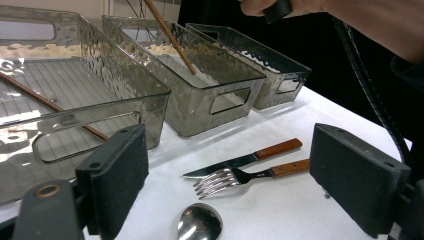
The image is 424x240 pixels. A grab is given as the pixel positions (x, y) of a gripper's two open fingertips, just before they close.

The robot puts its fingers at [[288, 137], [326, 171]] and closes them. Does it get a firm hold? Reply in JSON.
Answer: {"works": false, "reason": "off_balance"}

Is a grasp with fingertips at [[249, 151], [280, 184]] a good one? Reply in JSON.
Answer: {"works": true}

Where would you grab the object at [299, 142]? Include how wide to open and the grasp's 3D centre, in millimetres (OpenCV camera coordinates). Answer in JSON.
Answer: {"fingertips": [[250, 149], [275, 185]], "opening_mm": 61, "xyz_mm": [64, 59, 280]}

